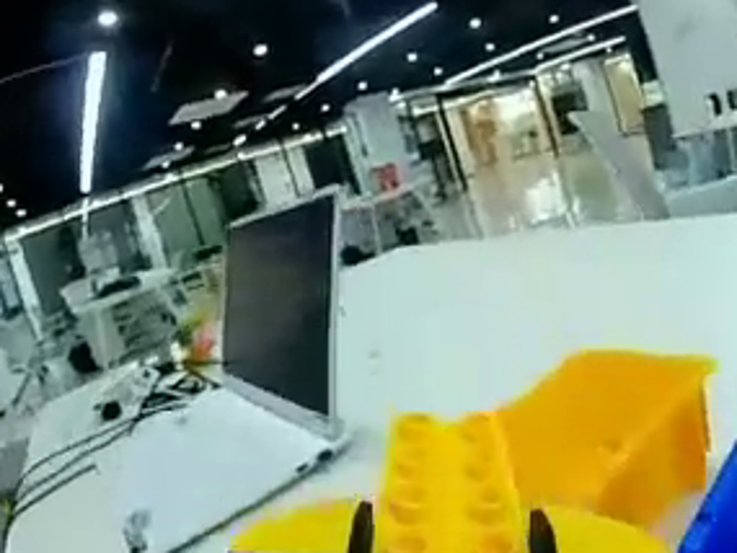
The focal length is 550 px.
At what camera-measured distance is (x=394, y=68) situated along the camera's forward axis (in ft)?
16.541

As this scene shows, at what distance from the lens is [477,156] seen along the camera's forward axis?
192.22 inches

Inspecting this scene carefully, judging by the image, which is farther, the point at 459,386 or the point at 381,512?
the point at 459,386

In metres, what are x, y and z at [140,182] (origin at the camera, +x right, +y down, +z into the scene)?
(-2.544, -1.001, 5.604)

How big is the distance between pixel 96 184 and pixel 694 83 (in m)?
5.949

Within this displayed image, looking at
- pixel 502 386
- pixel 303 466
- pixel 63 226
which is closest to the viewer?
pixel 303 466

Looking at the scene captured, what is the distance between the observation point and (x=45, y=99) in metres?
3.942

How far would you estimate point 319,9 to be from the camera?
13.095 ft

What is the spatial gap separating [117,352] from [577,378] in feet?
17.269

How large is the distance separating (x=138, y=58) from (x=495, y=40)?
3182mm

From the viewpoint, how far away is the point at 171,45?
3.888m

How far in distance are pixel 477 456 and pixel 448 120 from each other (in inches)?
200.03

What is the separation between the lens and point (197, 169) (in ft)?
18.015

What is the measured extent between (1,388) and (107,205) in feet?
7.513

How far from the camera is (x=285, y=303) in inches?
23.72

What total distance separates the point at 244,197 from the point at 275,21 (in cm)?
198.4

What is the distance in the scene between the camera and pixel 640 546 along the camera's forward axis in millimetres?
81

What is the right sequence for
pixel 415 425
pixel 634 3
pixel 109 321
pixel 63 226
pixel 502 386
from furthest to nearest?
pixel 63 226 > pixel 109 321 > pixel 634 3 > pixel 502 386 > pixel 415 425

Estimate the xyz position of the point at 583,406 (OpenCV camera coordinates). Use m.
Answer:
(0.151, 0.096, 0.360)

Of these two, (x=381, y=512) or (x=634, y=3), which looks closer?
(x=381, y=512)

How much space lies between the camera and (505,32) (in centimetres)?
462.8

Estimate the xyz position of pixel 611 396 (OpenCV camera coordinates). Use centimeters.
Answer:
(16.8, 8.7, 34.9)
